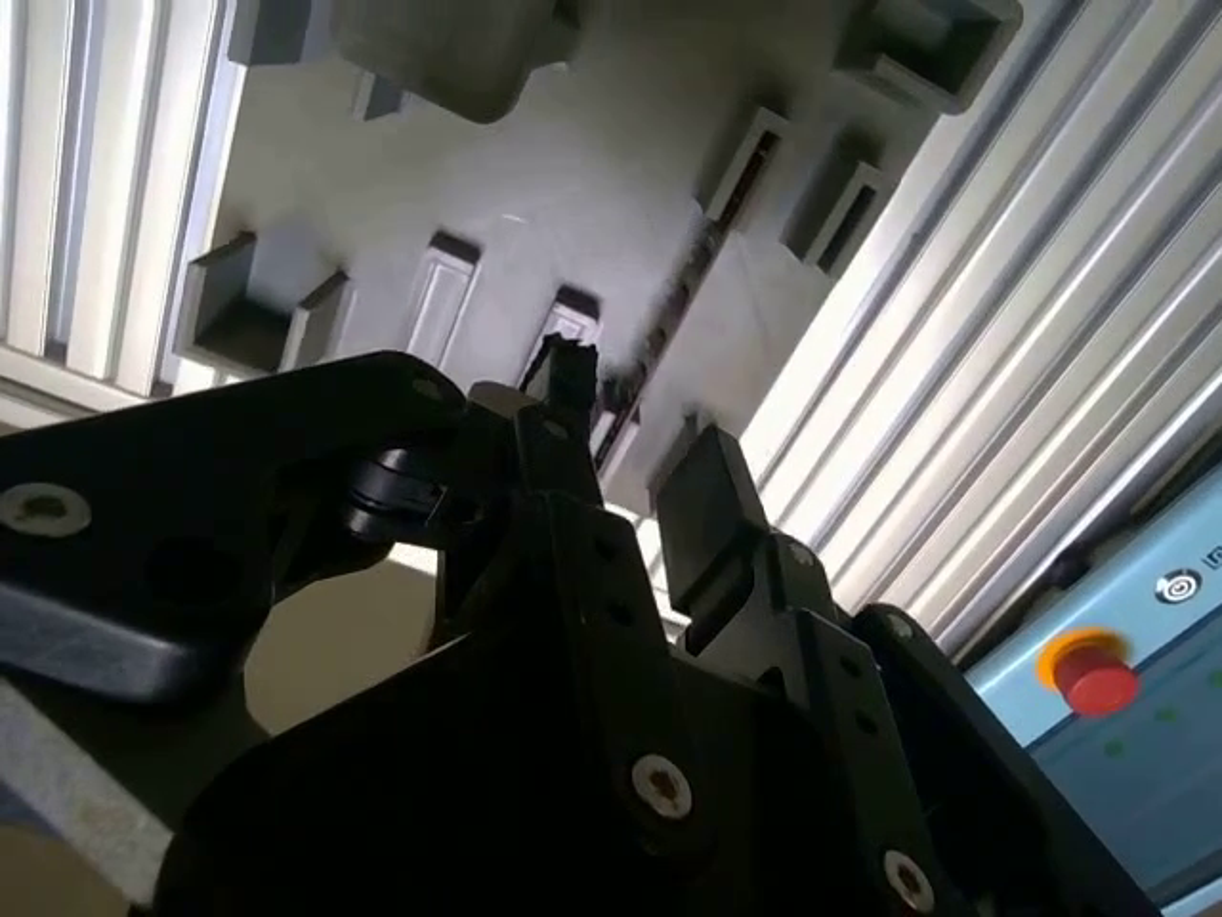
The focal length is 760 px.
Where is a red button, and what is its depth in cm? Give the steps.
Position in the image: (1096, 682)
Endpoints: (1070, 705), (1118, 657)
Span in the image = √((1118 − 1070)² + (705 − 657)²) = 68 px
Physical span ≈ 2.8 cm
Distance = focal length × physical span ÷ span in the image = 760 × 2.8 ÷ 68 = 31.3 cm
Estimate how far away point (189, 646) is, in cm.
6.1
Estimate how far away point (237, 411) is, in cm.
8.5
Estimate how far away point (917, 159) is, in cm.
25.5
